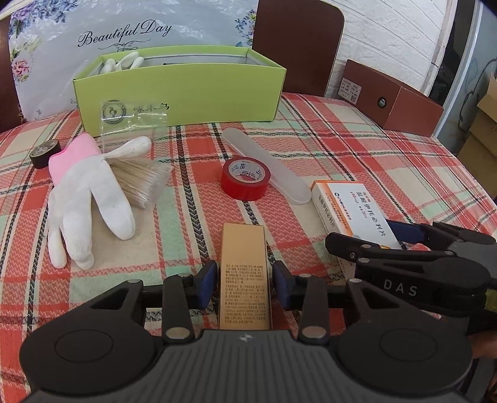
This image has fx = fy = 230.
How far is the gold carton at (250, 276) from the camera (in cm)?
14.2
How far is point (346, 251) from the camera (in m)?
0.162
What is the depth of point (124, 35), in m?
0.272
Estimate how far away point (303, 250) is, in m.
0.192
